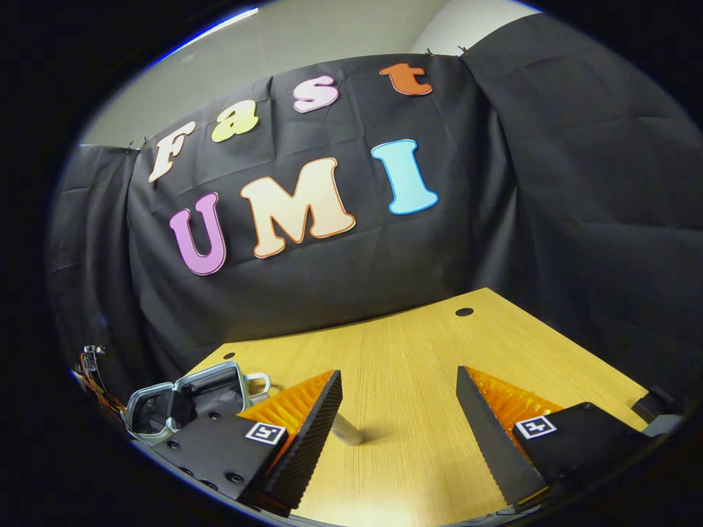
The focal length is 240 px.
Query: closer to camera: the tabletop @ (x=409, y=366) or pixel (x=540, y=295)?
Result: The tabletop @ (x=409, y=366).
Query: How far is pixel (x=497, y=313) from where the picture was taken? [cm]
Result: Approximately 54.3 cm.
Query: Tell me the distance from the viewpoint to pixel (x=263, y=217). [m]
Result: Approximately 0.790 m.
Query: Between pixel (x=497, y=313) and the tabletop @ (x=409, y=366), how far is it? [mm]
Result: Approximately 305 mm.
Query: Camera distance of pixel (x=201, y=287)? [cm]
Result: Approximately 83.5 cm.
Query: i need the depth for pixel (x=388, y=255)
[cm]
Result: Approximately 75.5 cm.
